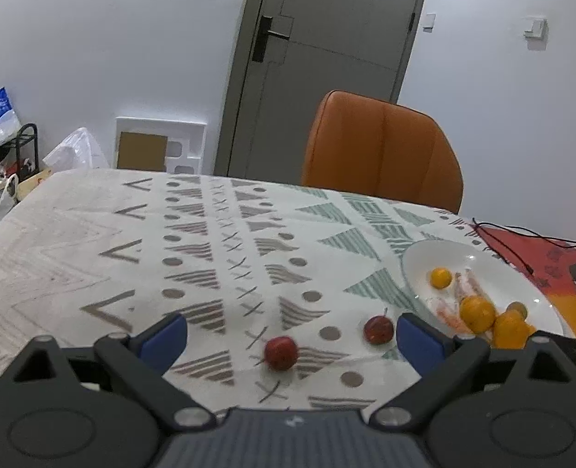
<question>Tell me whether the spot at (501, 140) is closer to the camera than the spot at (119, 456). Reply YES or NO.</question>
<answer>NO</answer>
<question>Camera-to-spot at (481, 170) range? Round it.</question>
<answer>about 113cm</answer>
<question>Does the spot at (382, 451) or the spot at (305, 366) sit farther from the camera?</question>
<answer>the spot at (305, 366)</answer>
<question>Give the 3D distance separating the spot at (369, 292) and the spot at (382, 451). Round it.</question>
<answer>about 29cm</answer>
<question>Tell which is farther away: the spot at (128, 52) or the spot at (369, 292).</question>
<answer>the spot at (128, 52)</answer>
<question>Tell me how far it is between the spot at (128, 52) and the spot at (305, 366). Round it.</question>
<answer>about 164cm</answer>
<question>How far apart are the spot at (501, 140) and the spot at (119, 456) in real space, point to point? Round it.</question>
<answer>about 131cm</answer>
